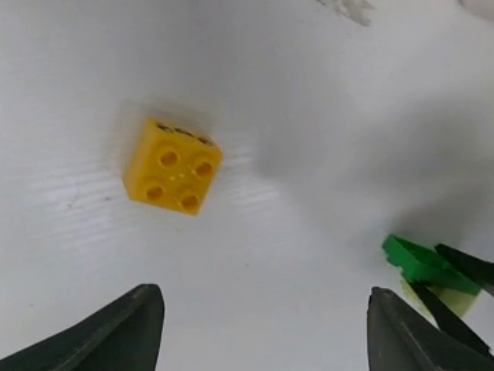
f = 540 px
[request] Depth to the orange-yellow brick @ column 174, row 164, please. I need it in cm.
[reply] The camera is 22.5 centimeters from the orange-yellow brick @ column 174, row 164.
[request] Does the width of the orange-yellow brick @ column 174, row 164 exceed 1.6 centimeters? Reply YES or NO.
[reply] YES.
